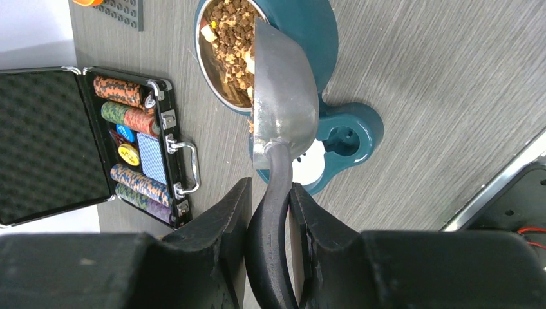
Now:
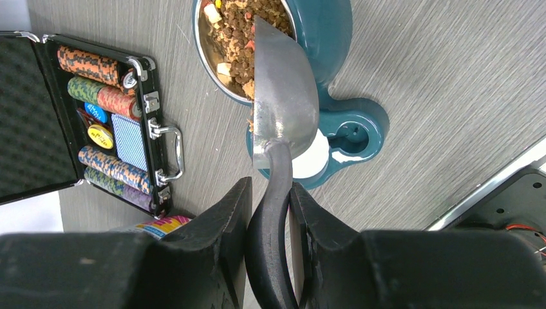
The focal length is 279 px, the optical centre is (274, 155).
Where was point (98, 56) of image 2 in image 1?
[124, 82]
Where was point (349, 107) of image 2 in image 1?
[342, 112]
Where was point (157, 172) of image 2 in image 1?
[175, 185]
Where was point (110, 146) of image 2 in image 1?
[137, 163]
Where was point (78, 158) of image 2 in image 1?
[110, 175]
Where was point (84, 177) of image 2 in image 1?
[115, 193]
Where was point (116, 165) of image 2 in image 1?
[141, 180]
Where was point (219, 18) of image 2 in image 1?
[215, 37]
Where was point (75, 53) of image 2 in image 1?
[107, 81]
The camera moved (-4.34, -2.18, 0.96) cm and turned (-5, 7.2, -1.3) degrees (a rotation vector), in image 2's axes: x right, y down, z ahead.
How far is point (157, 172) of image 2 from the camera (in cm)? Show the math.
Match in image 1: (175, 185)
Lens distortion: small
Corrected for the turn = (175, 185) rotated by (5, -7.2, 1.3) degrees = (134, 159)
Disparity in x = 134 - 157 = -23 px
Pixels from centre = 134 - 274 = -140 px
Depth = (focal length * move right - pixels from centre * move ahead) / disparity = (279 * (-4.34) - (-140) * 0.96) / (-23) = (-1210.86 - (-134.4)) / (-23) = -1076.46 / (-23) = 46.8 cm
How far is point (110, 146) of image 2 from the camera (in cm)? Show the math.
Match in image 1: (137, 163)
Lens distortion: small
Corrected for the turn = (137, 163) rotated by (5, -7.2, 1.3) degrees = (90, 135)
Disparity in x = 90 - 110 = -20 px
Pixels from centre = 90 - 274 = -184 px
Depth = (focal length * move right - pixels from centre * move ahead) / disparity = (279 * (-4.34) - (-184) * 0.96) / (-20) = (-1210.86 - (-176.64)) / (-20) = -1034.22 / (-20) = 51.7 cm
